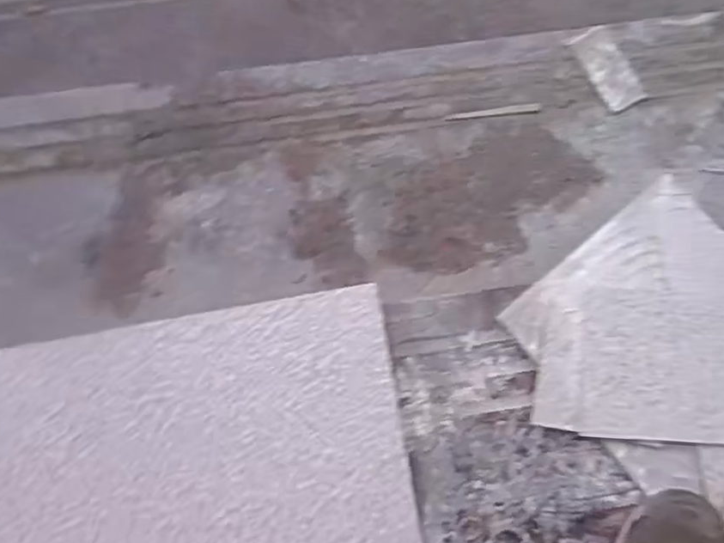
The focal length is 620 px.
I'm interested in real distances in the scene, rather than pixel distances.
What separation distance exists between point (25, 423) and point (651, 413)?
0.549m

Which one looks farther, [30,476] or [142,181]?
[142,181]

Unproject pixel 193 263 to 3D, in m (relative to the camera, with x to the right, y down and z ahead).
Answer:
(-0.206, -0.011, 0.804)

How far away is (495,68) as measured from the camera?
820mm

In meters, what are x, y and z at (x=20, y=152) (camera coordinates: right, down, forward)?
(-0.450, -0.160, 0.873)

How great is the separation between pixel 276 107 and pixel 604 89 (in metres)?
0.438

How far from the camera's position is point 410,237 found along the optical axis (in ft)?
2.617

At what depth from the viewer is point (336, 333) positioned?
563 millimetres

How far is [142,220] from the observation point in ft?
2.699

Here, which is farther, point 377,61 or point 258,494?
point 377,61

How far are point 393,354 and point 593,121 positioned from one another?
457 millimetres

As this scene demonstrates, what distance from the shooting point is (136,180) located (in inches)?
32.71

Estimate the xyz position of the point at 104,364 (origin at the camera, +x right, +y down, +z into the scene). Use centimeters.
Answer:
(-22.4, 8.2, 57.6)

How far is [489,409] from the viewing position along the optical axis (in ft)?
1.821

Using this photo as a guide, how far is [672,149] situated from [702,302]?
0.326 meters

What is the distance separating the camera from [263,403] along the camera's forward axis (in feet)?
1.838

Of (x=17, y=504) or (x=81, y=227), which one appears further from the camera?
(x=81, y=227)

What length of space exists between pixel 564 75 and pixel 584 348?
0.431m

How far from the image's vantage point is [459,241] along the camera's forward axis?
0.788 meters

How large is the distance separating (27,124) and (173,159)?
0.220 m

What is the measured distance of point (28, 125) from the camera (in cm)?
87.7
